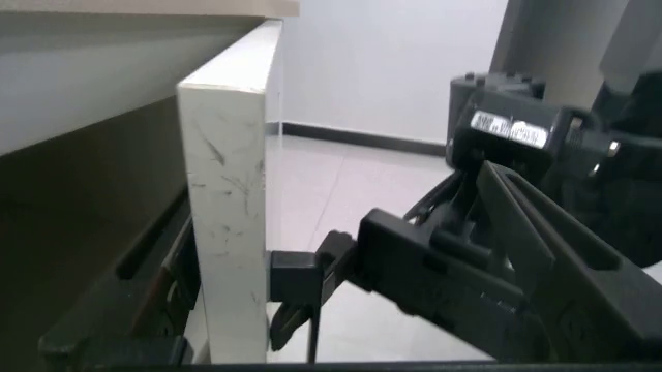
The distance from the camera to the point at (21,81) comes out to 0.167 m.
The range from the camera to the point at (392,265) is 0.166 m.
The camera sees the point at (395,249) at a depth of 0.162 m.
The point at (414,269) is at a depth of 0.162 m.
